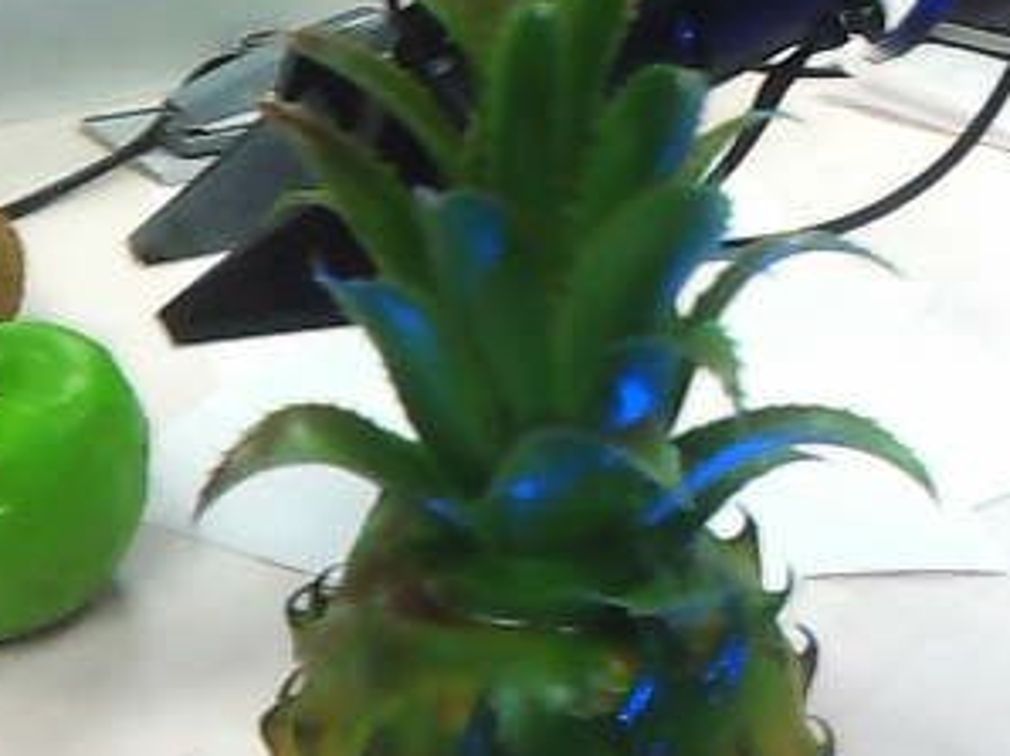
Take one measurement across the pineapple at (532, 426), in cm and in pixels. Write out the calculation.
Physical span ≈ 9.0 cm
Edge pixels: (250, 434), (860, 417)
Span in pixels = √((860 − 250)² + (434 − 417)²) = 610 px
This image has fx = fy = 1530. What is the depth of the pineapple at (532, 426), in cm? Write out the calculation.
Distance from the camera = focal length × physical span ÷ span in pixels = 1530 × 9.0 ÷ 610 = 22.6 cm
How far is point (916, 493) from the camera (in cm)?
49.9
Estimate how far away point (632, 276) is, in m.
0.21
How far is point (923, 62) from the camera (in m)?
0.96
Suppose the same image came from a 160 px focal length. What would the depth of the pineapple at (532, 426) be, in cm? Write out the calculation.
Distance from the camera = focal length × physical span ÷ span in pixels = 160 × 9.0 ÷ 610 = 2.4 cm
